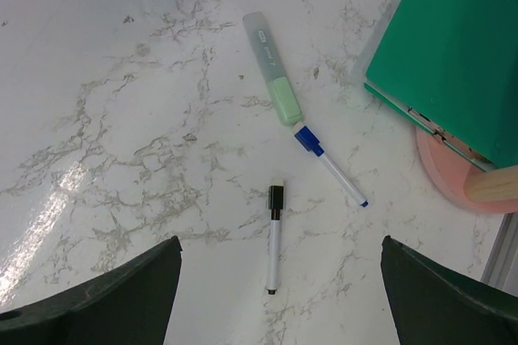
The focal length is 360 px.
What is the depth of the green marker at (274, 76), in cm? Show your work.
Physical span ≈ 12.2 cm
Opposite edges: (251, 13), (293, 125)
Apparent span = √((293 − 251)² + (125 − 13)²) = 120 px
Depth = focal length × physical span / apparent span = 360 × 12.2 / 120 = 36.6 cm
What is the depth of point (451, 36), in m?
0.372
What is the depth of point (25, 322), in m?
0.069
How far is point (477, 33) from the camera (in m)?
0.383
